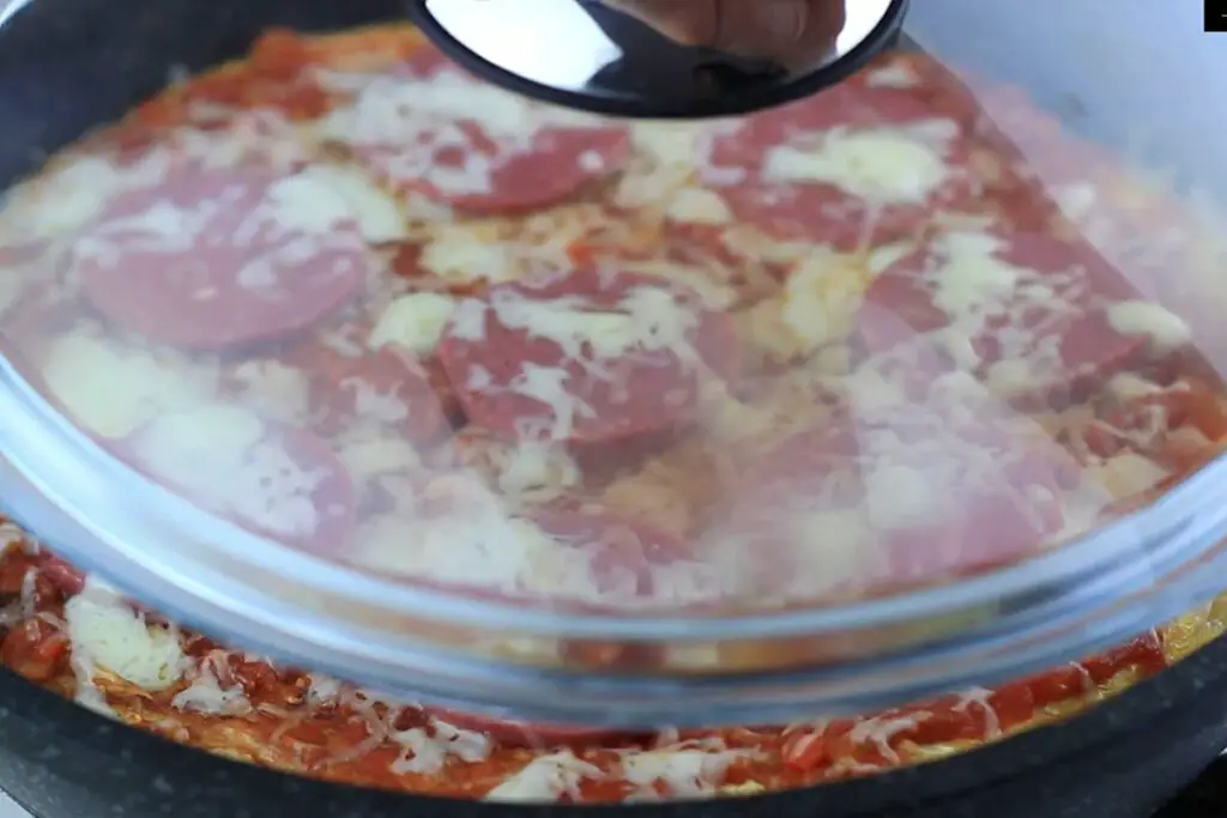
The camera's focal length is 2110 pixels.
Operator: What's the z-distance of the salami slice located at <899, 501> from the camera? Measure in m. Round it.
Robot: 0.40m.
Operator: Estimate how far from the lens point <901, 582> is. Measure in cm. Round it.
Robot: 38cm.
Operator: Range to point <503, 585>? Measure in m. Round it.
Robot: 0.38m.
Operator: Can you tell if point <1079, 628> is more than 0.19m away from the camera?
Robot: Yes.
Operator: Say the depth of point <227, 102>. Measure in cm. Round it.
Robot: 47cm.
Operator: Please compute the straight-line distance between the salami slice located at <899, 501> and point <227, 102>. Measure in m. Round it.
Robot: 0.18m.
